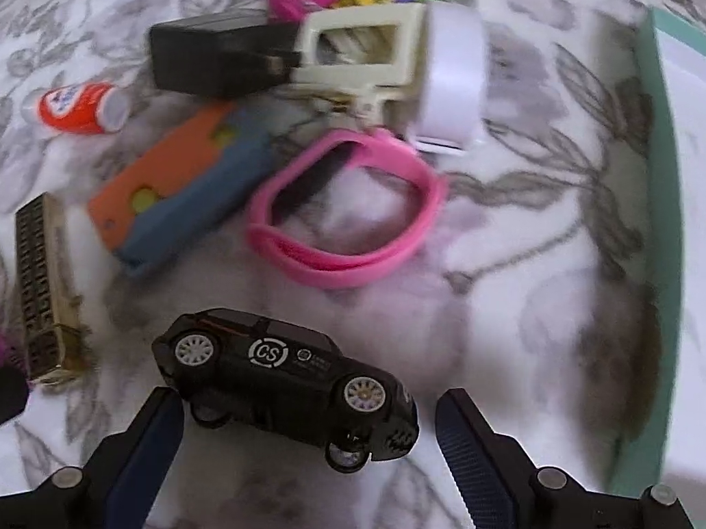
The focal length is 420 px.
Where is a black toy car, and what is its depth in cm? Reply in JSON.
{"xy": [290, 380], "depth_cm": 9.4}
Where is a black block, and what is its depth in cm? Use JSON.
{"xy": [217, 61], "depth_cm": 12.7}
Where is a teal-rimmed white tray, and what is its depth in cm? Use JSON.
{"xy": [654, 207], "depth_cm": 11.9}
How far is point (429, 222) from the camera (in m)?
0.128
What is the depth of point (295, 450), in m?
0.121
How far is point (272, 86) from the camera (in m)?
0.142
